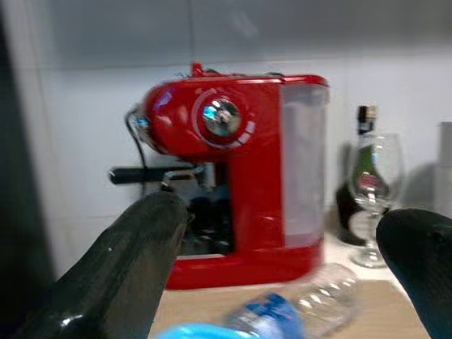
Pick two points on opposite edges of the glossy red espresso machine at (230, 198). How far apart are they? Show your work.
Actual size: about 26.3 cm
Endpoints: (230, 74), (230, 285)
Size in the image = 285 - 74 = 211 px
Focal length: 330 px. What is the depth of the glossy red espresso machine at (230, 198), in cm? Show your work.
Depth = focal length * actual size / size in the image = 330 * 26.3 / 211 = 41.1 cm
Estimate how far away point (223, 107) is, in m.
0.386
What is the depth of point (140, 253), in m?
0.068
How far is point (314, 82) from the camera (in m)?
0.400
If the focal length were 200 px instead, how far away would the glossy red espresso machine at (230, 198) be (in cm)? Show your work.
Depth = focal length * actual size / size in the image = 200 * 26.3 / 211 = 24.9 cm
